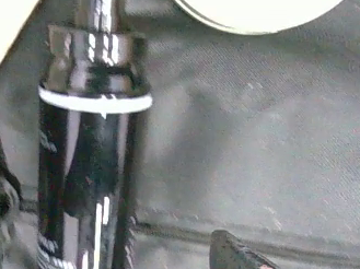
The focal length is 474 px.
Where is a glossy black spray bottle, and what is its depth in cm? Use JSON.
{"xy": [88, 204], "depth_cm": 15.9}
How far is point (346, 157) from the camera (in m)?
0.190
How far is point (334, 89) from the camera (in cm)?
18.3
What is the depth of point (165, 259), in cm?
20.5
